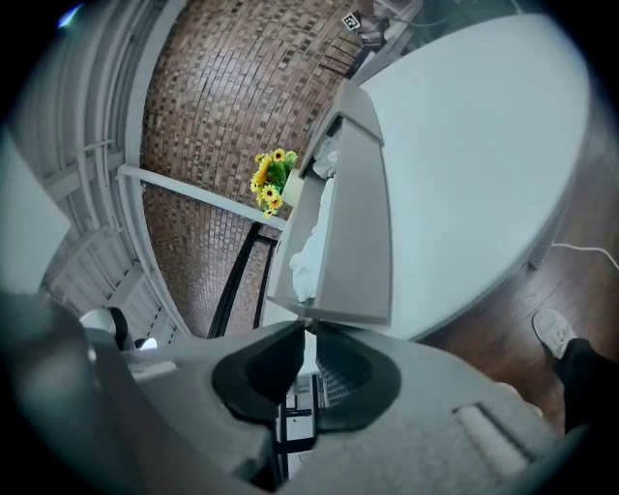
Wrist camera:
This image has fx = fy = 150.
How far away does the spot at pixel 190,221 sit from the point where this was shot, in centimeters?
128.0 cm
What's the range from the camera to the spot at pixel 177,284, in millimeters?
1929 mm
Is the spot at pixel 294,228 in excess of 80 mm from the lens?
yes
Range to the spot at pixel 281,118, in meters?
0.834 m
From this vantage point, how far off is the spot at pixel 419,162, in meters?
0.093 m
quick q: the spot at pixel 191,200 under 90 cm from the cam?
no
